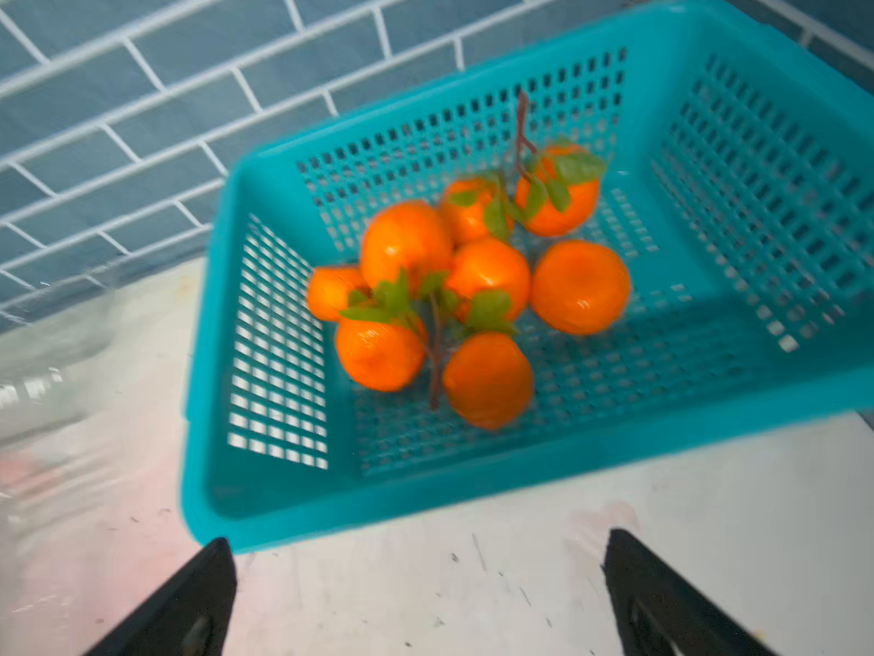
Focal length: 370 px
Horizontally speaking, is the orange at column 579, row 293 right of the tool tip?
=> yep
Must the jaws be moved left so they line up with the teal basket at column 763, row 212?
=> nope
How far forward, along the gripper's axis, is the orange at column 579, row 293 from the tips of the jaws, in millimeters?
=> 166 millimeters
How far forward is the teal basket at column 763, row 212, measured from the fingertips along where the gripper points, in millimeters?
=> 183 millimeters
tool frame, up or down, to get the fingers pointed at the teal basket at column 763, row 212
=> up
